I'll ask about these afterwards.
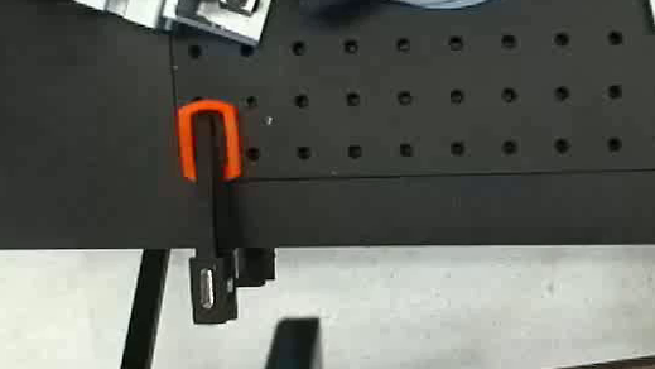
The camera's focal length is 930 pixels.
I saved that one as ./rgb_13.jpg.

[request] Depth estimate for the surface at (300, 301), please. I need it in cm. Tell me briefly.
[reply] I'd estimate 124.0 centimetres.
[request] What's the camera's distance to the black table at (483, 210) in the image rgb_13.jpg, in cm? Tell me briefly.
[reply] The depth is 45.3 centimetres.
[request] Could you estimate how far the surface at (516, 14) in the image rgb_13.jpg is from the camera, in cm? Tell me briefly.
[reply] The surface at (516, 14) in the image rgb_13.jpg sits about 44.1 centimetres away.
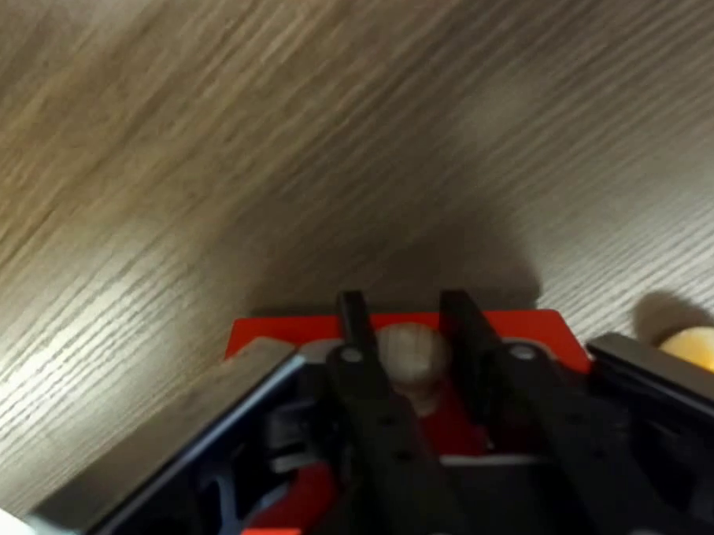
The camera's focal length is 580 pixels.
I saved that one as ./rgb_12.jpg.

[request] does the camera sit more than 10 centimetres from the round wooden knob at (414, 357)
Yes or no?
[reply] Yes.
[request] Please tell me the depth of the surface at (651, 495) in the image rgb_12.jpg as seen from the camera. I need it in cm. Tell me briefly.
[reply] Around 8.0 centimetres.
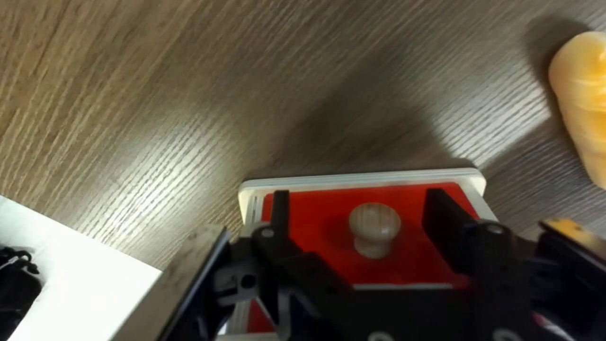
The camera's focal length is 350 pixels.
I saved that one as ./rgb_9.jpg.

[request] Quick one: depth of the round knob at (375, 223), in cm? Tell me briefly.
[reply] Somewhere near 17.3 centimetres.
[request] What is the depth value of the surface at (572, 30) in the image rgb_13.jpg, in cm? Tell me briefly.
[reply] Close to 43.6 centimetres.
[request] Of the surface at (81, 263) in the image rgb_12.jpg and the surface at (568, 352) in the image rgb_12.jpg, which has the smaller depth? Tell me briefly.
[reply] The nearer one is the surface at (568, 352) in the image rgb_12.jpg.
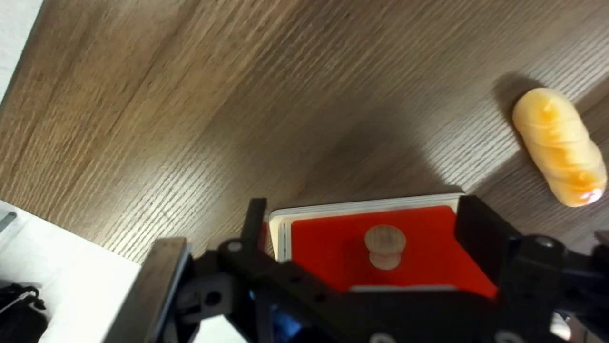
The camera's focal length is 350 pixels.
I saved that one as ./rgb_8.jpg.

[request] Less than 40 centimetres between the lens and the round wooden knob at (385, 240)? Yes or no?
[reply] Yes.
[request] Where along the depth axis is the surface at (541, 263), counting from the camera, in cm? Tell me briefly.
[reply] Looks like 10.0 centimetres.
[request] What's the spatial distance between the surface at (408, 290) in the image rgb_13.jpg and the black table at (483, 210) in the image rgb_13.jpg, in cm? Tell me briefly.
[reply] Around 77.2 centimetres.
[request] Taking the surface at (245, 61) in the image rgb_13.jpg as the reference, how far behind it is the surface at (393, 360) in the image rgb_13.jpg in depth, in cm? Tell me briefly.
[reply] Approximately 76.1 centimetres.
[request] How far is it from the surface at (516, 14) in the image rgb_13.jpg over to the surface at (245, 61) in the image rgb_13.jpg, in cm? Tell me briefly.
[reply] Looks like 13.4 centimetres.
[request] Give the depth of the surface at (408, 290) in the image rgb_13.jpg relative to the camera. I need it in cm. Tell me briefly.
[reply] About 121.4 centimetres from the camera.
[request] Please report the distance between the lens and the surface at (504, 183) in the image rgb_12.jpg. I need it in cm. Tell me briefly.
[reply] It's roughly 19.6 centimetres from the lens.
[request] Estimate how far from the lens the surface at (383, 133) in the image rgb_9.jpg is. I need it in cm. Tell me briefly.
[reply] 20.2 centimetres or so.
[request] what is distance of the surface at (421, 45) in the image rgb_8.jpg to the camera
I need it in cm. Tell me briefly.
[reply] About 20.4 centimetres.
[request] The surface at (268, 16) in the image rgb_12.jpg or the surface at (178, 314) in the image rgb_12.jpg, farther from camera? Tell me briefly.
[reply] The surface at (178, 314) in the image rgb_12.jpg, it's more distant.
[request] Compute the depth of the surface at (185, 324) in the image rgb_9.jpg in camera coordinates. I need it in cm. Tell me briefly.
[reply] 8.2 centimetres, roughly.
